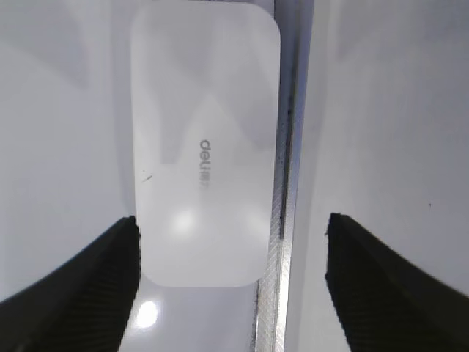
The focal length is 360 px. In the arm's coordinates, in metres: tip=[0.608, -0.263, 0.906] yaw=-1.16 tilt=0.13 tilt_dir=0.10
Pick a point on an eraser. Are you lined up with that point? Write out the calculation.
Eraser: pixel (205, 147)
Going straight down, the gripper lands at: (225, 179)
Offset right in the picture: about -0.009 m
Offset up in the picture: about 0.016 m
Picture right, in the arm's axes = (cos(yaw), sin(yaw)) = (cos(-1.16), sin(-1.16)) = (0.399, -0.917)
Picture up, in the arm's axes = (-sin(yaw), cos(yaw)) = (0.917, 0.399)
Move = offset right * picture right + offset up * picture up = -0.009 * (0.399, -0.917) + 0.016 * (0.917, 0.399) = (0.011, 0.015) m
Goal = tip + move = (0.608, -0.263) + (0.011, 0.015) = (0.619, -0.248) m
Distance to move = sqrt(0.011^2 + 0.015^2) = 0.019 m
Lined up (within 0.02 m)? 0.019 < 0.02, so yes
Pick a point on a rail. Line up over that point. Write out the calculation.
Rail: pixel (289, 147)
Going straight down, the gripper lands at: (225, 179)
Offset right in the picture: about 0.037 m
Offset up in the picture: about 0.009 m
Picture right, in the arm's axes = (cos(yaw), sin(yaw)) = (cos(-1.16), sin(-1.16)) = (0.399, -0.917)
Picture up, in the arm's axes = (-sin(yaw), cos(yaw)) = (0.917, 0.399)
Move = offset right * picture right + offset up * picture up = 0.037 * (0.399, -0.917) + 0.009 * (0.917, 0.399) = (0.023, -0.030) m
Goal = tip + move = (0.608, -0.263) + (0.023, -0.030) = (0.631, -0.293) m
Distance to move = sqrt(0.023^2 + (-0.030)^2) = 0.038 m
Lined up to begin with (within 0.02 m)? 0.038 >= 0.02, so no
